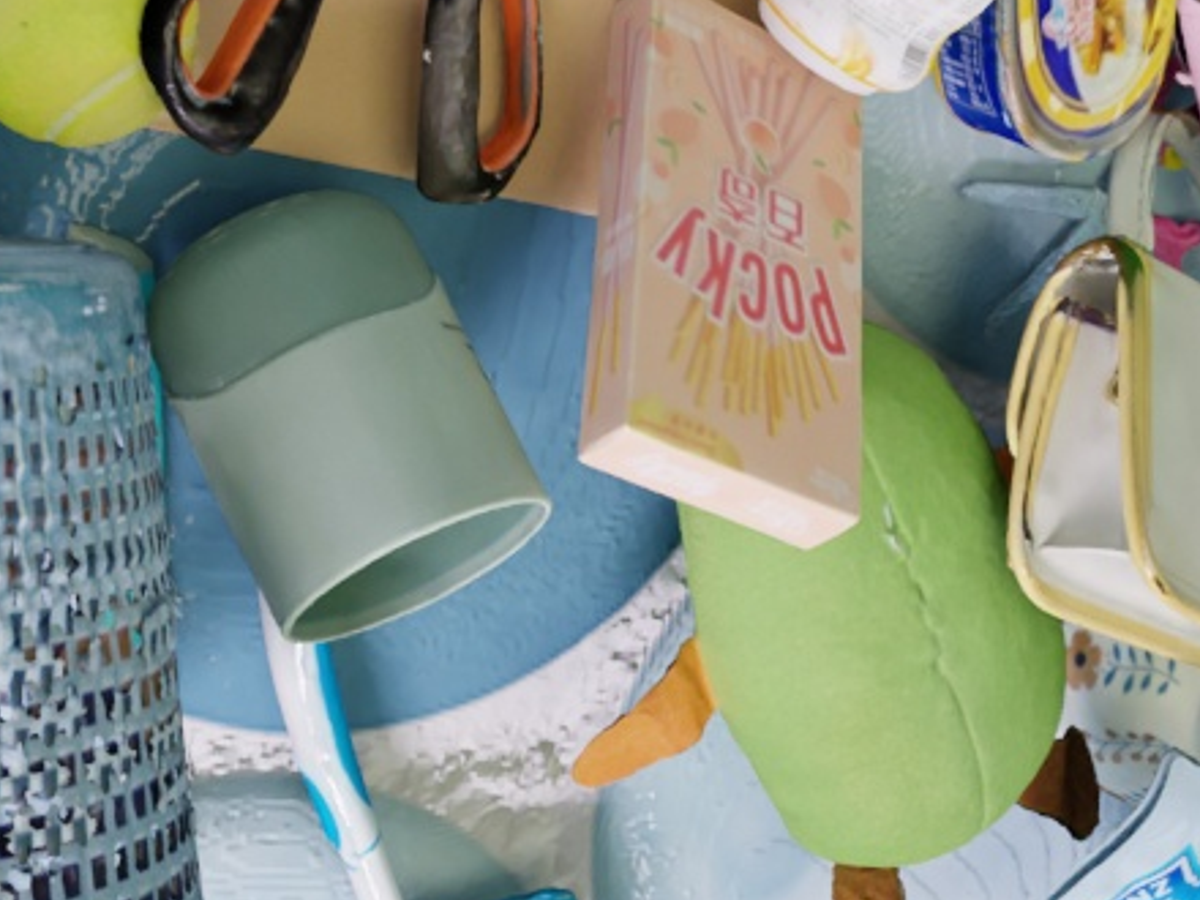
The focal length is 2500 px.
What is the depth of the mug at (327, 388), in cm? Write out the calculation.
Endpoints: (241, 213), (430, 606)
Real size ≈ 12.4 cm
Size in the image = √((430 − 241)² + (606 − 213)²) = 436 px
Distance = focal length × real size / size in the image = 2500 × 12.4 / 436 = 71.1 cm
